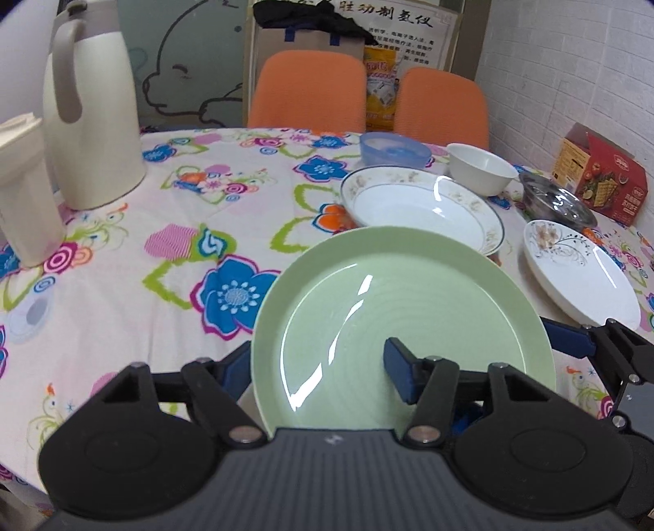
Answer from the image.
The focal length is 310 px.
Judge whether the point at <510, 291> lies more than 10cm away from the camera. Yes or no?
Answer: Yes
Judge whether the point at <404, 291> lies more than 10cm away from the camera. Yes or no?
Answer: Yes
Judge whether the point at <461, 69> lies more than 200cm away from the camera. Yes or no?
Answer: No
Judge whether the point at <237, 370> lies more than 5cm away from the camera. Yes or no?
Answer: Yes
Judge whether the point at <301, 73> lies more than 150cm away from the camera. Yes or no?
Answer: No
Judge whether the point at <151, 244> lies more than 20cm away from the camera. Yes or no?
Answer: Yes
